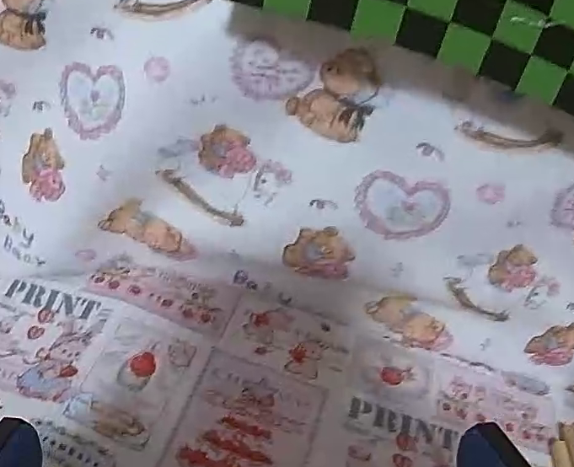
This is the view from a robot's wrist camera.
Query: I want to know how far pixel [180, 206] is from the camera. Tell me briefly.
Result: From where the picture was taken, pixel [180, 206] is about 8.6 inches away.
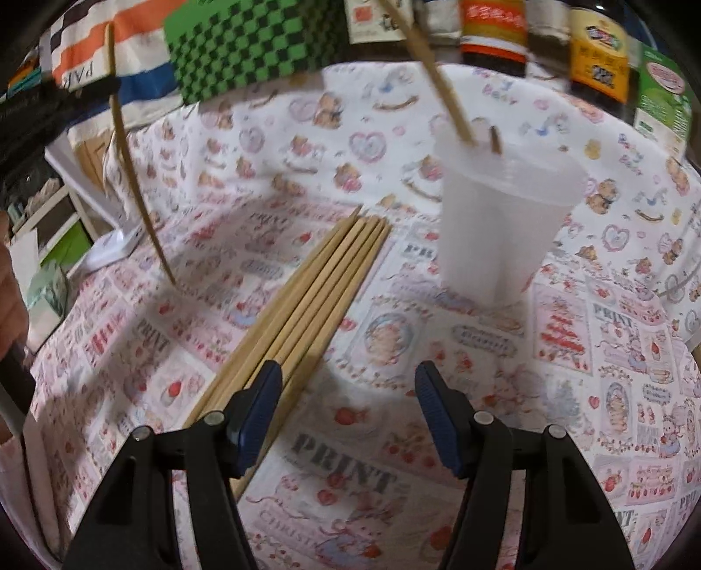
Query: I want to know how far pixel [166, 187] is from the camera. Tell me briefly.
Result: From where the picture was taken, pixel [166, 187] is about 14.7 inches away.
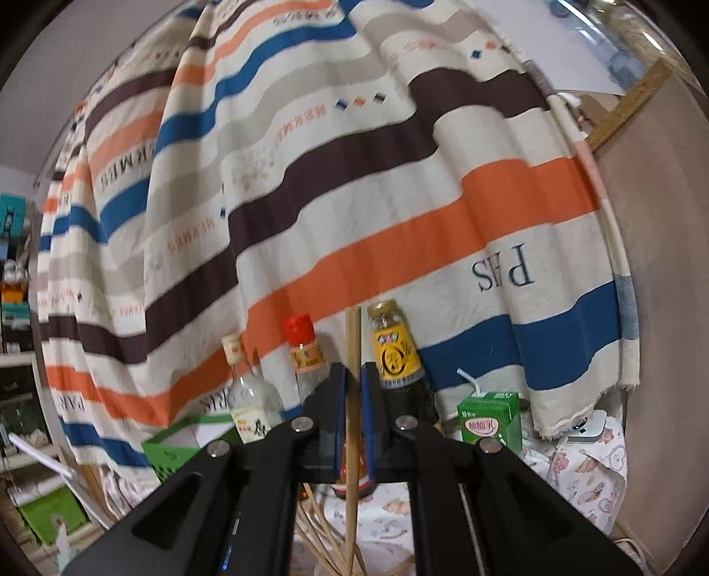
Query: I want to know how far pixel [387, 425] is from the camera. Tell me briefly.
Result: From where the picture was taken, pixel [387, 425] is about 2.9 inches away.
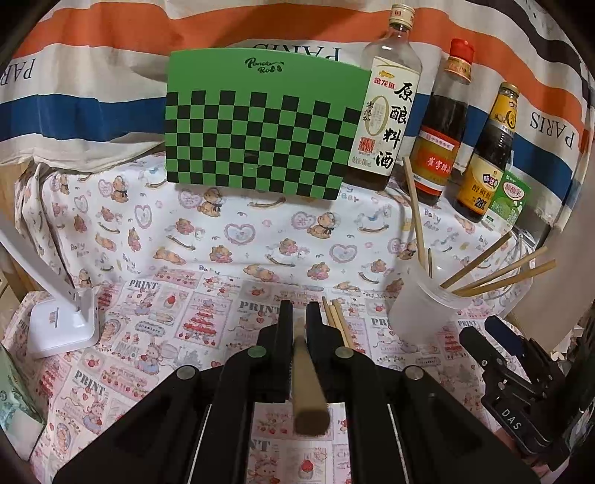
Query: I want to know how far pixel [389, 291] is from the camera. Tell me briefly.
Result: From where the picture was taken, pixel [389, 291] is about 13.4 inches away.
